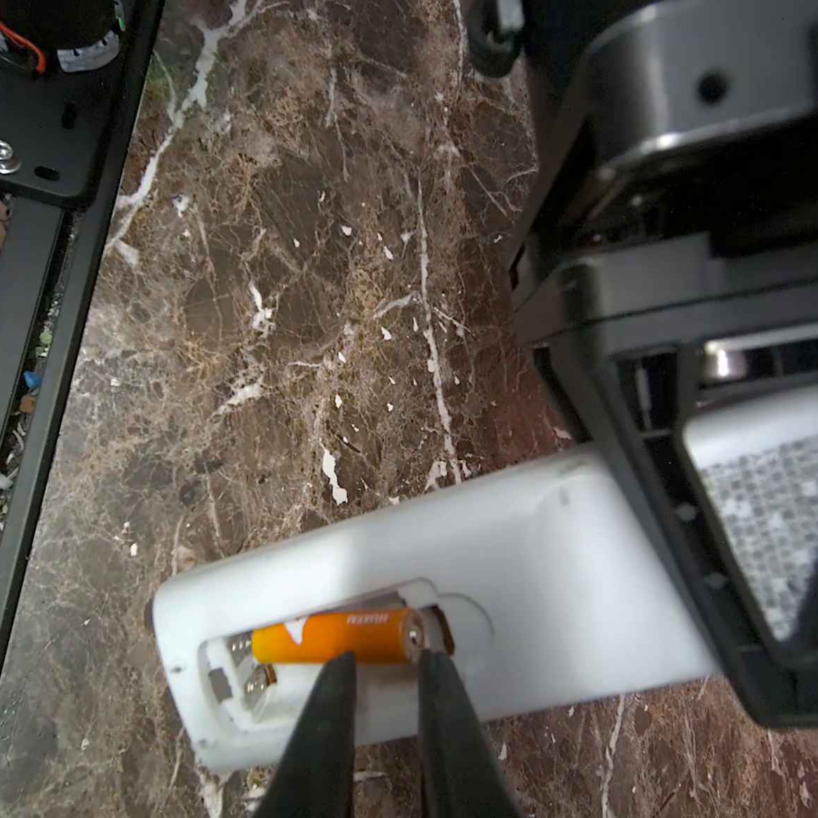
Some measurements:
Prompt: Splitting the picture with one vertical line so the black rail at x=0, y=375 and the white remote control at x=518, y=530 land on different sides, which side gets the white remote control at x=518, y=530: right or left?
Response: Right

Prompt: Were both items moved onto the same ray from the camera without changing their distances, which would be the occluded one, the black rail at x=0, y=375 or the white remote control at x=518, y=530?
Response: The black rail

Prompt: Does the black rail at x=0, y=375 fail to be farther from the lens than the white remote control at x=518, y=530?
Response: No

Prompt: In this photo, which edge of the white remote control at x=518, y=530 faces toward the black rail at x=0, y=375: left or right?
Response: Left

